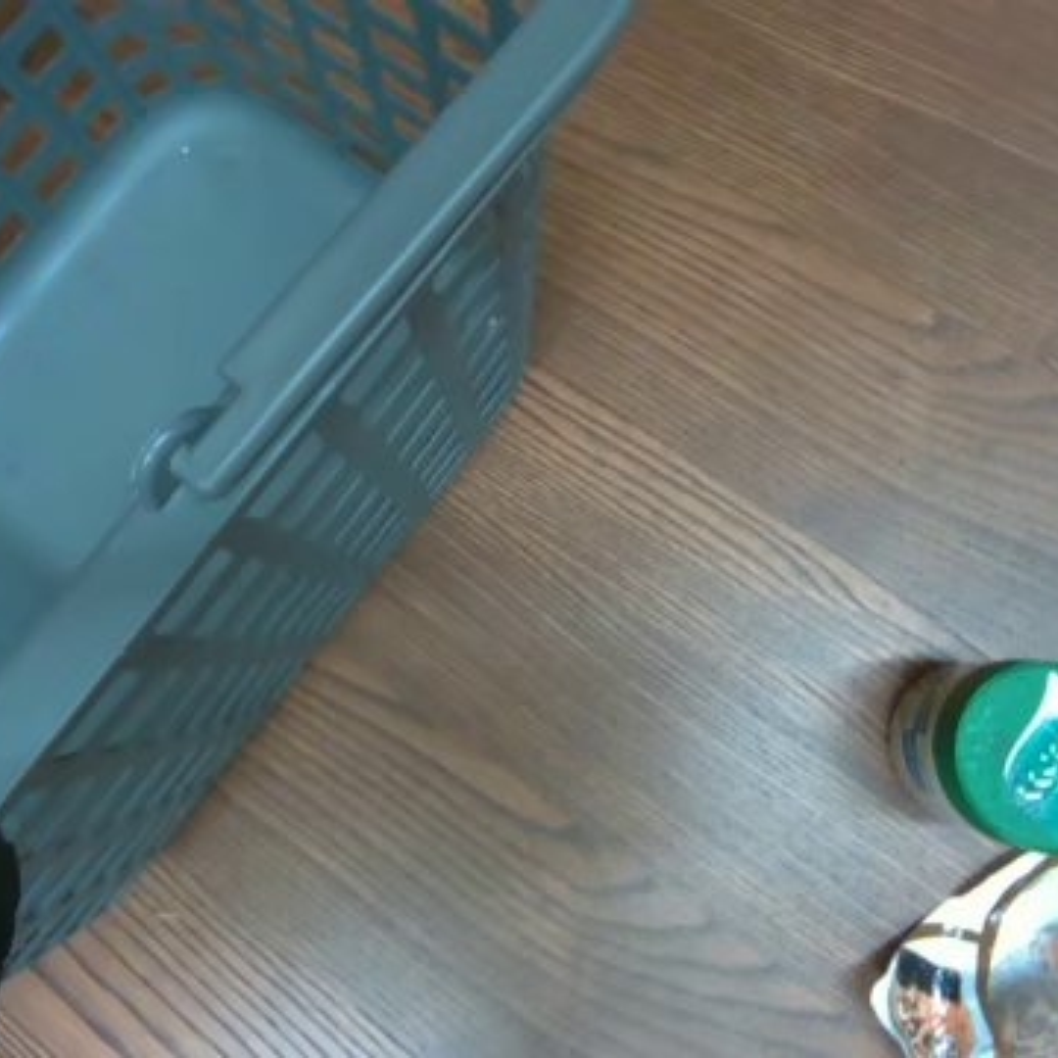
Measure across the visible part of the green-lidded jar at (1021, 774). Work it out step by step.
True span ≈ 6.2 cm
Edges: (1021, 662), (1021, 847)
Span in pixels = 847 - 662 = 185 px
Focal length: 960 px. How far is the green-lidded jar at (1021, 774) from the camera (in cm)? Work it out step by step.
Distance = focal length × true span / span in pixels = 960 × 6.2 / 185 = 32.2 cm
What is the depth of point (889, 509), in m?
0.426
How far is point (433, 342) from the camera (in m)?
0.276
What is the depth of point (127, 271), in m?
0.444
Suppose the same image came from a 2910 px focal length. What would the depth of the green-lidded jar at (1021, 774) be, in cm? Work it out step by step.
Distance = focal length × true span / span in pixels = 2910 × 6.2 / 185 = 97.5 cm
